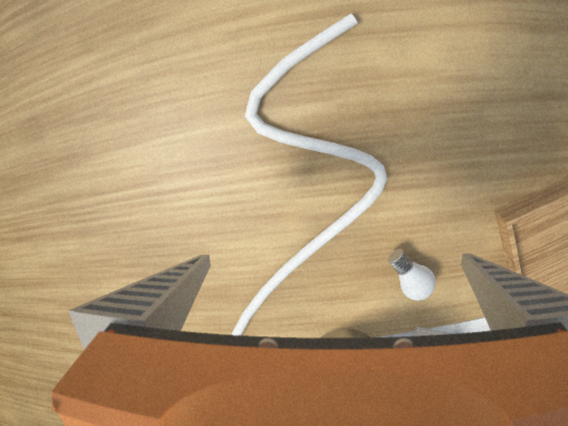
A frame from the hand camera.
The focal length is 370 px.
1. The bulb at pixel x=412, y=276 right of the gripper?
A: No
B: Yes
B
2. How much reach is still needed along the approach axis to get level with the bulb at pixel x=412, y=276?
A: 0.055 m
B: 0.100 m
A
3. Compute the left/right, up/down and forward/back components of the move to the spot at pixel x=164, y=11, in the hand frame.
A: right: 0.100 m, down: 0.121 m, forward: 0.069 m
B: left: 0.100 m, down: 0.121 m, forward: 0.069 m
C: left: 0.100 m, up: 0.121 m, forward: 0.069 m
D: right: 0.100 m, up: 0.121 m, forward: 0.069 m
C
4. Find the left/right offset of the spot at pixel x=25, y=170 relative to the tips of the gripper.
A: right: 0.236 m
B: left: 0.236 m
B
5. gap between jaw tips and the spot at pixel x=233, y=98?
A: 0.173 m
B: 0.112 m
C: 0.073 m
B
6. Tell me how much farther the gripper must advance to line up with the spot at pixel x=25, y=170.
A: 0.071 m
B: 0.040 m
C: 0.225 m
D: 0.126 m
A
